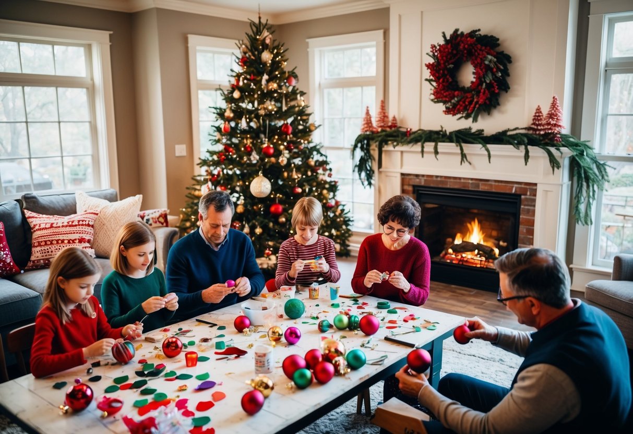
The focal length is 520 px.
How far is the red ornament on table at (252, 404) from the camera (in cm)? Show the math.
Opposite edges: (253, 389), (253, 415)
Actual size ≈ 7.2 cm
Size in pixels = 415 − 389 = 26 px
Depth = focal length × actual size ÷ size in pixels = 520 × 7.2 ÷ 26 = 144.0 cm
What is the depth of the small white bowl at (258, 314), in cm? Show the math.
Opposite edges: (241, 311), (275, 311)
Actual size ≈ 13.7 cm
Size in pixels = 275 − 241 = 34 px
Depth = focal length × actual size ÷ size in pixels = 520 × 13.7 ÷ 34 = 209.5 cm
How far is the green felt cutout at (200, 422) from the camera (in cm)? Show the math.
Opposite edges: (191, 422), (210, 420)
Actual size ≈ 5.2 cm
Size in pixels = √((210 − 191)² + (422 − 420)²) = 19 px
Depth = focal length × actual size ÷ size in pixels = 520 × 5.2 ÷ 19 = 142.3 cm
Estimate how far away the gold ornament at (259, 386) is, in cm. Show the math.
Opposite edges: (250, 379), (271, 393)
Actual size ≈ 7.4 cm
Size in pixels = √((271 − 250)² + (393 − 379)²) = 25 px
Depth = focal length × actual size ÷ size in pixels = 520 × 7.4 ÷ 25 = 153.9 cm
